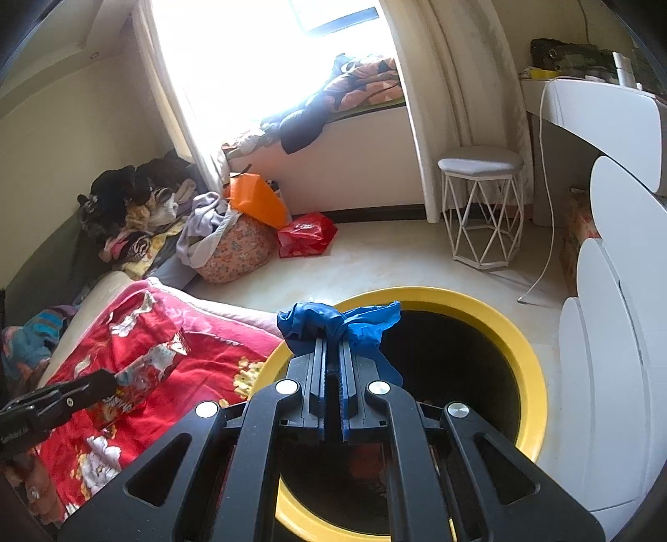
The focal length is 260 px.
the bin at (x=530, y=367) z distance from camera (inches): 6.1
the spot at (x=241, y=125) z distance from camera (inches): 69.1
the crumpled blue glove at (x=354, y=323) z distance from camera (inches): 4.7
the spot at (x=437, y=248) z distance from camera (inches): 45.1
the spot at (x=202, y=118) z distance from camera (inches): 57.0
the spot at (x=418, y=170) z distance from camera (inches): 47.0
